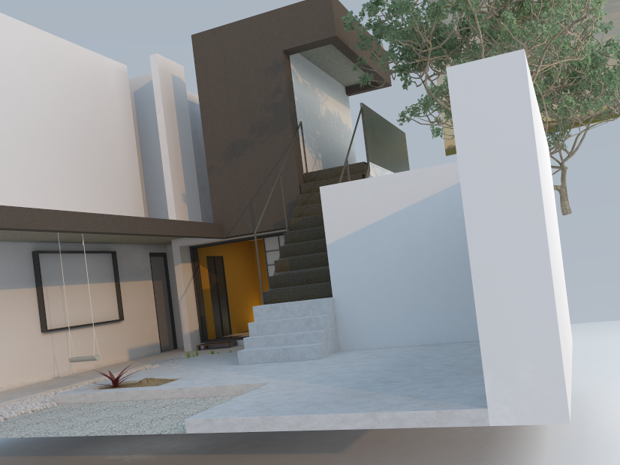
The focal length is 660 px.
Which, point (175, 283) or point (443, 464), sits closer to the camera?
point (443, 464)

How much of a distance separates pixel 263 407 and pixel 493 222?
91.8 inches

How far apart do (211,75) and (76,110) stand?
2479 millimetres

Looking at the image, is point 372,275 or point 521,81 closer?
point 521,81

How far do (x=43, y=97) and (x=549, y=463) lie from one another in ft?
31.2

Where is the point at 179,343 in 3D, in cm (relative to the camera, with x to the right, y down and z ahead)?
(-273, 231, 1362)

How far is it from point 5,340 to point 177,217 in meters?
4.27

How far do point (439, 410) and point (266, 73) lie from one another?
8.54 metres

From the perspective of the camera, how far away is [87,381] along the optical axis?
9407mm

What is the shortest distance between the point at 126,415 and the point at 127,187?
729 cm

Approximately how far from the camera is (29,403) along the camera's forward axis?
772cm

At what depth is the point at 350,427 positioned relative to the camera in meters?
4.62

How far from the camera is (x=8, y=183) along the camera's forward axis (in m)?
10.1

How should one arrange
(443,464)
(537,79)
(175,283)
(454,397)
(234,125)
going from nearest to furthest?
(454,397) < (443,464) < (234,125) < (175,283) < (537,79)

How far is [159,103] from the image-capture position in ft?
42.5

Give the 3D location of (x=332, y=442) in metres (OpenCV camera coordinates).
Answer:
(0.24, 2.23, 6.93)

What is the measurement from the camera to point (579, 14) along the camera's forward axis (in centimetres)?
1050

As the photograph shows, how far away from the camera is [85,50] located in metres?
12.3

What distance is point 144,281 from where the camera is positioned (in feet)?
42.2

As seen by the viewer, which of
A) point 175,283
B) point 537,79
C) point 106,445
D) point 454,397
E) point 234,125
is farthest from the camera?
point 537,79

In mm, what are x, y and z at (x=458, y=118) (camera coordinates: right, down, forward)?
(963, -736, 4419)

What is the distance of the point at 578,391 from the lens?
8.16 m
